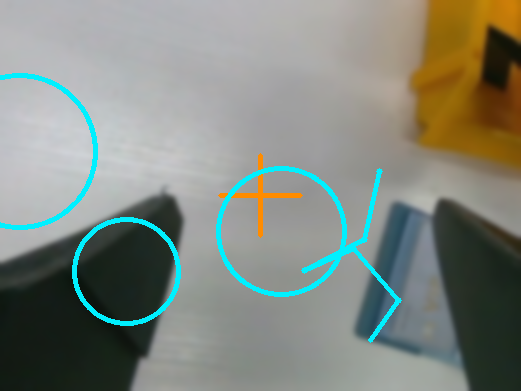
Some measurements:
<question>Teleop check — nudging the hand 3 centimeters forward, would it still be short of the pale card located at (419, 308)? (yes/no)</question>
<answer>yes</answer>
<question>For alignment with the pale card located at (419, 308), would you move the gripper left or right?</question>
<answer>right</answer>
